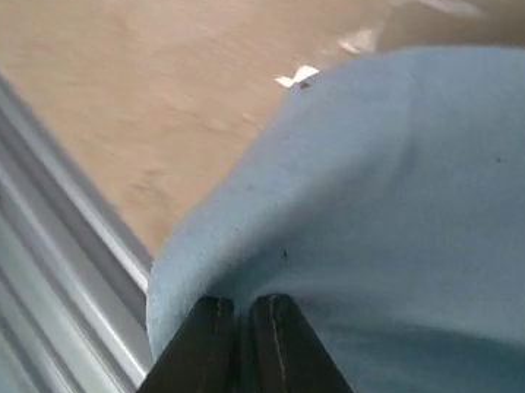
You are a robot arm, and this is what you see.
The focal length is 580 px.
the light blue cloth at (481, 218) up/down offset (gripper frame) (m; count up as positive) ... 0.01
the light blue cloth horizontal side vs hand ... right
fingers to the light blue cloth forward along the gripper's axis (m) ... 0.02
